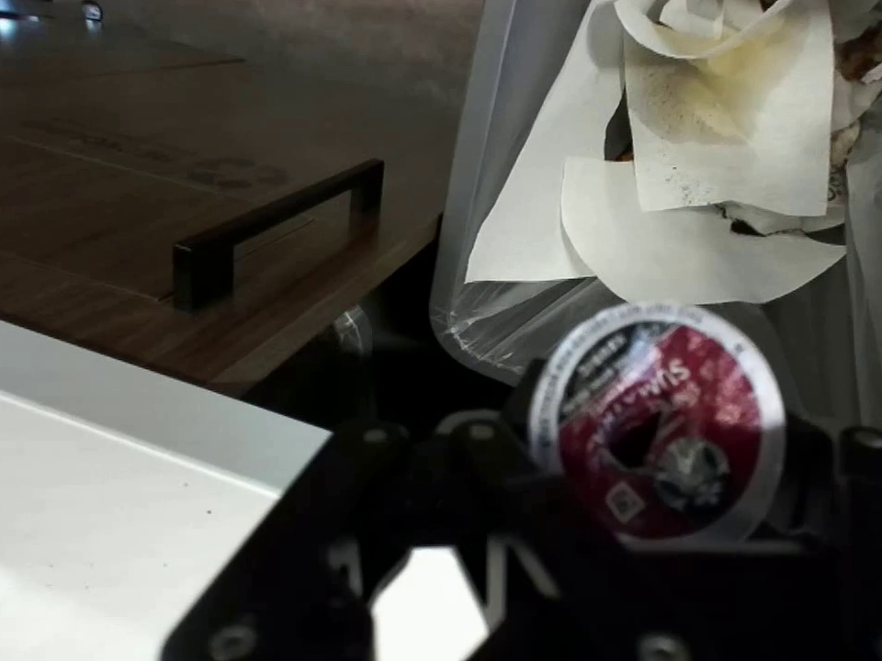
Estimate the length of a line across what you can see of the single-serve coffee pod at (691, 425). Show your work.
Actual span ≈ 5.0 cm
Edge pixels: (529, 425), (784, 425)
Span in the image = 784 - 529 = 255 px
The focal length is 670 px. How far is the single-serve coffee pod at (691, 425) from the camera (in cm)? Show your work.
Depth = focal length × actual span / span in the image = 670 × 5.0 / 255 = 13.1 cm
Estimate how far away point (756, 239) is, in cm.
66.4
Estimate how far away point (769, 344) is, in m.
0.583
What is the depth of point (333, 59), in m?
1.016
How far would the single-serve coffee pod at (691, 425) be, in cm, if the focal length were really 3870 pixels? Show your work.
Depth = focal length × actual span / span in the image = 3870 × 5.0 / 255 = 75.9 cm
